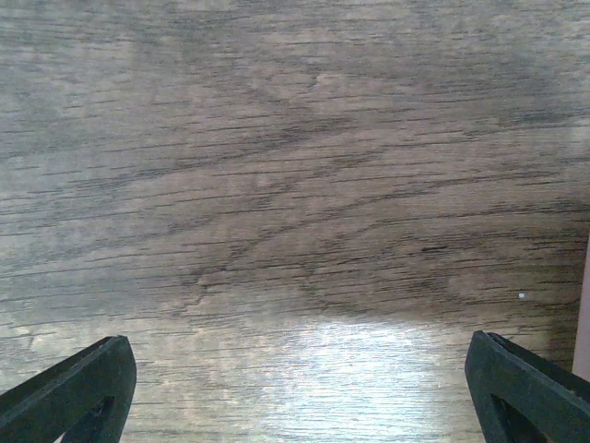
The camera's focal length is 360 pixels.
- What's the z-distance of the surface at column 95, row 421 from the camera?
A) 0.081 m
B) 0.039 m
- A) 0.081 m
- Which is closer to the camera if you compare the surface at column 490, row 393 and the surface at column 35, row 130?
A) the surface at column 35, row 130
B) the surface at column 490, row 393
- B) the surface at column 490, row 393
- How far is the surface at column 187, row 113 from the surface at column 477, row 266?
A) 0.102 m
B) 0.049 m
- A) 0.102 m
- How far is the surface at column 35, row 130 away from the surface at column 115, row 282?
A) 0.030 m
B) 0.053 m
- B) 0.053 m
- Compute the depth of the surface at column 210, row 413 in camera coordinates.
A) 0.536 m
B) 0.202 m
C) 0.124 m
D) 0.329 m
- C) 0.124 m
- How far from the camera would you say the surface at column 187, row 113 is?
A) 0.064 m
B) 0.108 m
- B) 0.108 m
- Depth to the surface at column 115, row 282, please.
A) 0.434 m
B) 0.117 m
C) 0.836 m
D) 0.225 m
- B) 0.117 m
